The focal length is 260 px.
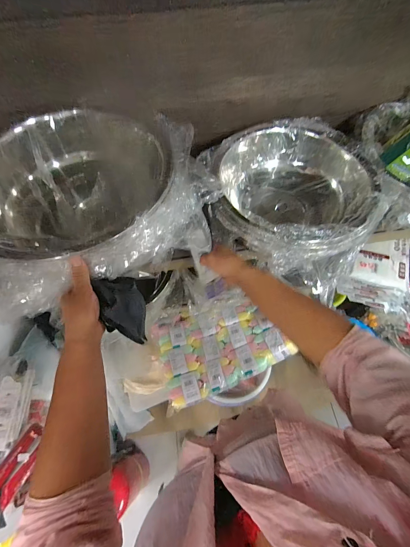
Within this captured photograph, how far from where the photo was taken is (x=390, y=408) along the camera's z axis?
9.45 inches

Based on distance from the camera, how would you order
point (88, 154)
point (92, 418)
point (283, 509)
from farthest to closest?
point (88, 154) → point (92, 418) → point (283, 509)

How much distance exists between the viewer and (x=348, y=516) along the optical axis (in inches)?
6.96

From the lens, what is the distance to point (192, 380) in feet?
2.846

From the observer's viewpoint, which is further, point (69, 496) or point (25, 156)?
point (25, 156)

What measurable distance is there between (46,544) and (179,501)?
5.87 inches

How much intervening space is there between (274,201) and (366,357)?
0.421 m

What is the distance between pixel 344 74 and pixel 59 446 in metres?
0.895

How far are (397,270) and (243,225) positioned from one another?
23.48 inches

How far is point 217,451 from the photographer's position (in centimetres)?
28.6

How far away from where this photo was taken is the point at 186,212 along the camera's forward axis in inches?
18.08

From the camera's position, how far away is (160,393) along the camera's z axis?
100.0 centimetres

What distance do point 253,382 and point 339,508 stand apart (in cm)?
100.8

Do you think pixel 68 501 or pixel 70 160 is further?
pixel 70 160

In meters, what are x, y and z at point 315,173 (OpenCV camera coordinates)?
(0.253, -0.229, 0.593)

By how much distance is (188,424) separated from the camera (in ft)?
4.012

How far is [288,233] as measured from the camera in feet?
1.433

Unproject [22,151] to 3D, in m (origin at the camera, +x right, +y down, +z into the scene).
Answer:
(-0.349, -0.232, 0.493)

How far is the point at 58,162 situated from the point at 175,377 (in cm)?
71.9

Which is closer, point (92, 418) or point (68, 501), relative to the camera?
point (68, 501)

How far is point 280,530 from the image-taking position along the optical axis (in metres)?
0.186

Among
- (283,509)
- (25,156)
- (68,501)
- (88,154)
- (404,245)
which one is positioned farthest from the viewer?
(404,245)

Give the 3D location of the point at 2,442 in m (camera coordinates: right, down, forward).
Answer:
(-0.411, 0.344, 0.525)
